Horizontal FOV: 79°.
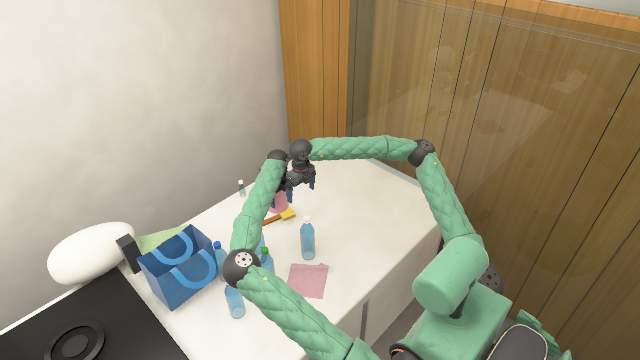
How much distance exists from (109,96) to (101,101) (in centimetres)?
5.2

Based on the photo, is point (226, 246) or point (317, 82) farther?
point (317, 82)

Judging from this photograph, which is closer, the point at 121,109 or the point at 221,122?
the point at 121,109

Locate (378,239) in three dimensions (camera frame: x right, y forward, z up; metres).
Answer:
(0.299, 1.976, -0.304)

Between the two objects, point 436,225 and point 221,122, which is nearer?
point 436,225

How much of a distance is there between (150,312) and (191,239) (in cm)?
34.8

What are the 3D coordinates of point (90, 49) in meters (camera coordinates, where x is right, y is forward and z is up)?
(-1.219, 2.053, 0.693)

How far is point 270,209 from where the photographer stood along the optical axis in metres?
1.666

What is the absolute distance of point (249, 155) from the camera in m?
3.258

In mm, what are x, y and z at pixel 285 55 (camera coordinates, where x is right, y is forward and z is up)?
(-262, 2934, 945)

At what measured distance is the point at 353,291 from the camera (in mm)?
1738

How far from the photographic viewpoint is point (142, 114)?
2419 millimetres

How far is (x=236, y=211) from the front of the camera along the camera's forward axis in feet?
7.061

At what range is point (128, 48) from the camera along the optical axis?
218.9 cm

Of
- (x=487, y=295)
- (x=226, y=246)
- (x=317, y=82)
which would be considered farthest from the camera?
(x=317, y=82)

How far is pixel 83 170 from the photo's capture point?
2.305m

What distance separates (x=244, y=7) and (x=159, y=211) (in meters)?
1.564

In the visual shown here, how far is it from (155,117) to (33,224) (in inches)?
36.40

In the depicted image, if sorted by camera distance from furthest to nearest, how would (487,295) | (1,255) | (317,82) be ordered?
(317,82), (1,255), (487,295)

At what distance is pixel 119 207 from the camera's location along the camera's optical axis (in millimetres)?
2586

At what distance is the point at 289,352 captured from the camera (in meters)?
1.524

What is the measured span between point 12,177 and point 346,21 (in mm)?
2059

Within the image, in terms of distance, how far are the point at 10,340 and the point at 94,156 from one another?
1113 millimetres
